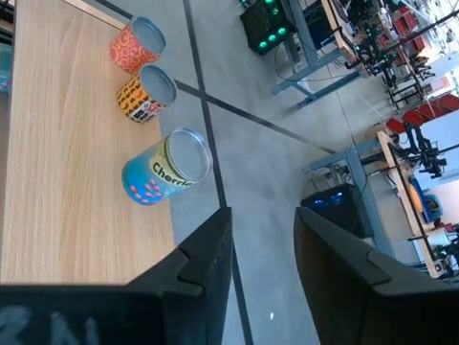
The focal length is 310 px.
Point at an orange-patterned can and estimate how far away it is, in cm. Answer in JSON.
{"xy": [138, 46], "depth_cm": 42.7}
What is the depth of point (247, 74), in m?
3.14
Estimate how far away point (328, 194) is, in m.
2.84
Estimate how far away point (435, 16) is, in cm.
403.7
